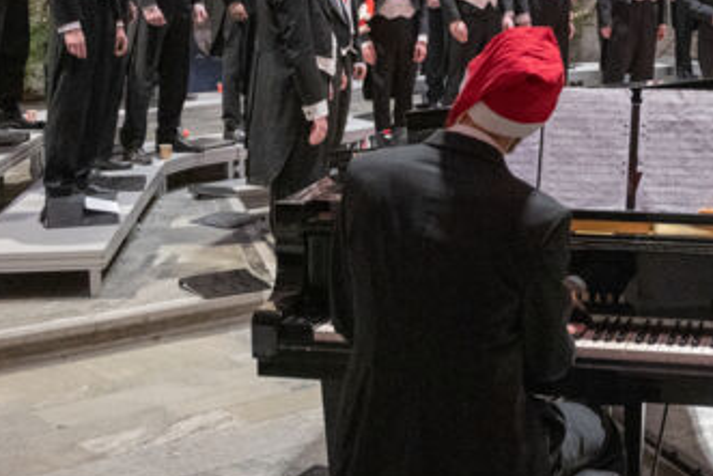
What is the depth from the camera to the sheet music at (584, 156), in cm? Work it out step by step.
Opposite edges: (584, 88), (584, 208)
Real span across the line of sight: about 29.2 cm
Span in the image = 208 - 88 = 120 px
Focal length: about 1270 px
Distance = focal length * real span / span in the image = 1270 * 29.2 / 120 = 309.0 cm
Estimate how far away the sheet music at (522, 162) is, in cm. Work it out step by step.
Opposite edges: (537, 130), (538, 188)
Real span across the line of sight: about 14.3 cm
Span in the image = sqrt((538 - 537)^2 + (188 - 130)^2) = 58 px
Distance = focal length * real span / span in the image = 1270 * 14.3 / 58 = 313.1 cm
